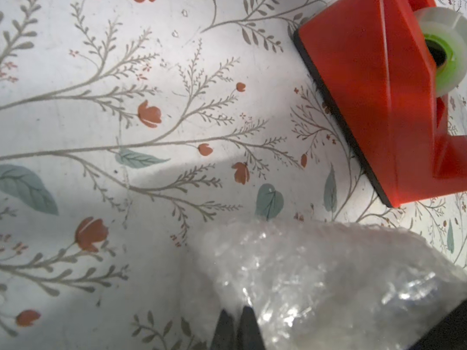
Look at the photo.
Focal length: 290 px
Lining the jaws up with the red tape dispenser at pixel x=373, y=79 requires a translation of nine centimetres to the right and five centimetres up.
To be level with the red tape dispenser at pixel x=373, y=79, the gripper must still advance twelve centimetres.
